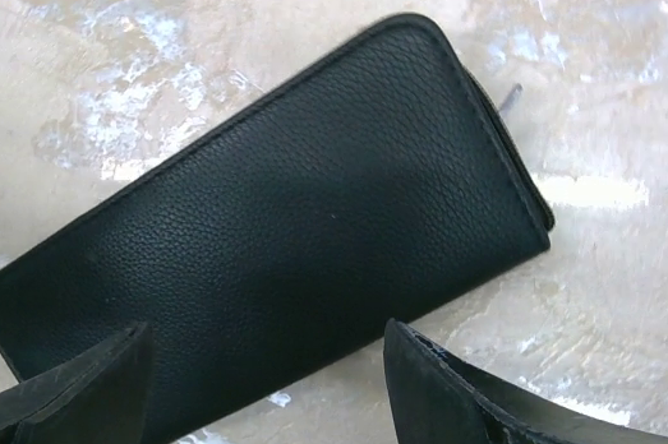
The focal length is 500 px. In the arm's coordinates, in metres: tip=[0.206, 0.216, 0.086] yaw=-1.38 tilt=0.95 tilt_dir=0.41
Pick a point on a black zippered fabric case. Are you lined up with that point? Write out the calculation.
Black zippered fabric case: pixel (368, 193)
Where the gripper would land, going straight down: (304, 325)
Error right in the picture ≈ 0.026 m
Error up in the picture ≈ 0.049 m
Picture right, in the arm's axes = (cos(yaw), sin(yaw)) = (cos(-1.38), sin(-1.38)) = (0.190, -0.982)
Picture up, in the arm's axes = (-sin(yaw), cos(yaw)) = (0.982, 0.190)
Move = error right × picture right + error up × picture up = 0.026 × (0.190, -0.982) + 0.049 × (0.982, 0.190) = (0.053, -0.016) m
Goal = tip + move = (0.206, 0.216) + (0.053, -0.016) = (0.259, 0.200) m
Length of the move = √(0.053² + (-0.016)²) = 0.055 m
Lined up (within 0.02 m)? 0.055 ≥ 0.02, so no
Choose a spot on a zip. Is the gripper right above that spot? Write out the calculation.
Zip: pixel (547, 214)
Where the gripper would land, going straight down: (304, 325)
Error right in the picture ≈ 0.086 m
Error up in the picture ≈ 0.040 m
Picture right, in the arm's axes = (cos(yaw), sin(yaw)) = (cos(-1.38), sin(-1.38)) = (0.190, -0.982)
Picture up, in the arm's axes = (-sin(yaw), cos(yaw)) = (0.982, 0.190)
Move = error right × picture right + error up × picture up = 0.086 × (0.190, -0.982) + 0.040 × (0.982, 0.190) = (0.056, -0.077) m
Goal = tip + move = (0.206, 0.216) + (0.056, -0.077) = (0.262, 0.139) m
Length of the move = √(0.056² + (-0.077)²) = 0.095 m
Lined up (within 0.02 m)? 0.095 ≥ 0.02, so no
